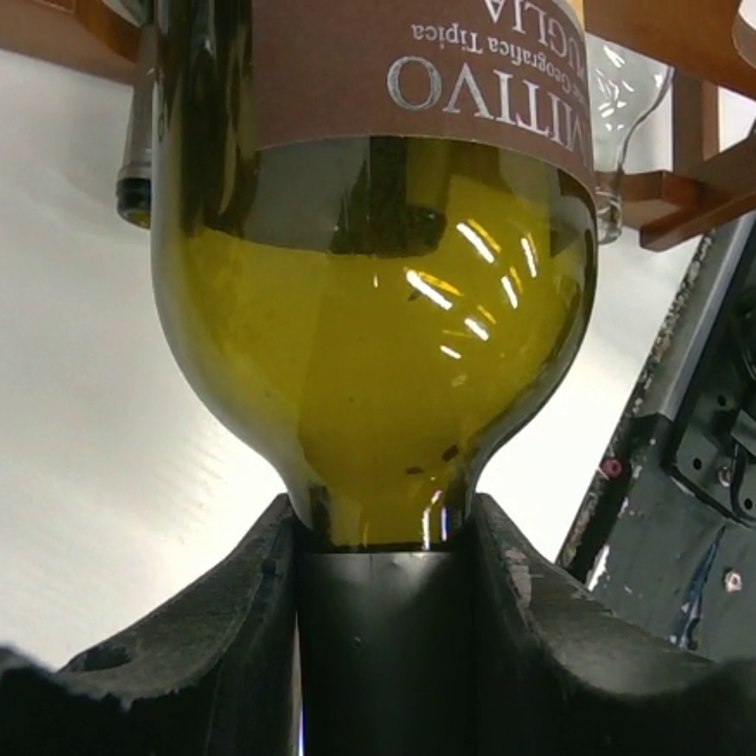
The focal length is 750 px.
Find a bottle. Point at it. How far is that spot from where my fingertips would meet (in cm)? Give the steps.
Where the fingertips would meet: at (389, 511), depth ~ 14.9 cm
Bottle: at (374, 220), depth ~ 10.1 cm
Forward = object depth - fingertip depth = 10.1 - 14.9 = -4.8 cm
Right of the fingertips ~ -0.1 cm
Down from the fingertips ~ -4.5 cm
Straight-line distance = sqrt(forward**2 + right**2 + down**2) = sqrt((-4.8)**2 + (-0.1)**2 + (-4.5)**2) = 6.6 cm
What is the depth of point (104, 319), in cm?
28.6
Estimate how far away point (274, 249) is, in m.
0.103
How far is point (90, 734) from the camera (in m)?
0.045
